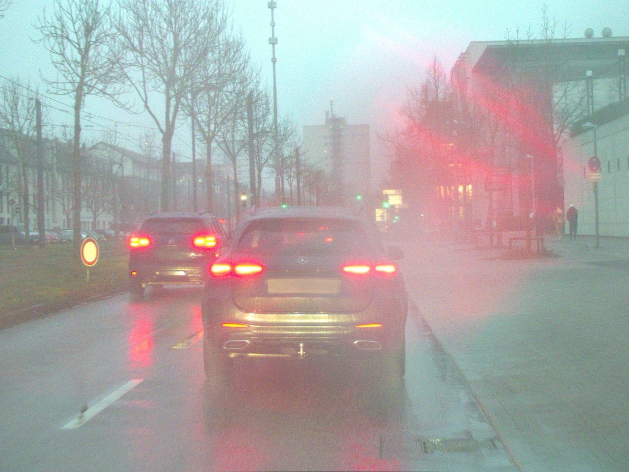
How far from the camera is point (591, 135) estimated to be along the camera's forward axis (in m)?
48.8

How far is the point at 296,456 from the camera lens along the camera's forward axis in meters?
11.3

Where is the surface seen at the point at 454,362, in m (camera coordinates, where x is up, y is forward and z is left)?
(-1.06, 11.35, -1.18)

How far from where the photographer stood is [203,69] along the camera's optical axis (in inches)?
1693

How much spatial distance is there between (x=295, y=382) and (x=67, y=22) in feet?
67.9

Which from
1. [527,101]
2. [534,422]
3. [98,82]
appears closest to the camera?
[534,422]

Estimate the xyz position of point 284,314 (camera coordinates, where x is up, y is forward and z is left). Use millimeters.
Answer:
(-658, 11415, 253)

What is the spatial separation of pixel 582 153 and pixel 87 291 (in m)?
27.2

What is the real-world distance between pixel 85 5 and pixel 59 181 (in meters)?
4.72

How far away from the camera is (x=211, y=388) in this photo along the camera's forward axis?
37.3 feet

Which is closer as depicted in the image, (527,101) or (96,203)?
(96,203)

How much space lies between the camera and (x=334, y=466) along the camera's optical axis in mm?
11272

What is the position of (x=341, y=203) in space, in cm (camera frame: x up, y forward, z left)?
(28, 1143, -23)

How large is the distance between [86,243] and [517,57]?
62.8ft

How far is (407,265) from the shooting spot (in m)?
11.4

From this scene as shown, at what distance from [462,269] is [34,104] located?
2387 inches

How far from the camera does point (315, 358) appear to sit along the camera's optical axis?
448 inches

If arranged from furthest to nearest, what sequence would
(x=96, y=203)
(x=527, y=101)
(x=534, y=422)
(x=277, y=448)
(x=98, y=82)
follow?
1. (x=527, y=101)
2. (x=98, y=82)
3. (x=96, y=203)
4. (x=277, y=448)
5. (x=534, y=422)

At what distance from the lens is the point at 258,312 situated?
37.4 ft

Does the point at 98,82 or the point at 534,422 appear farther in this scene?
the point at 98,82

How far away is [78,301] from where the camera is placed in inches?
950

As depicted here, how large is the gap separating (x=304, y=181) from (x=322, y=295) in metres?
0.98
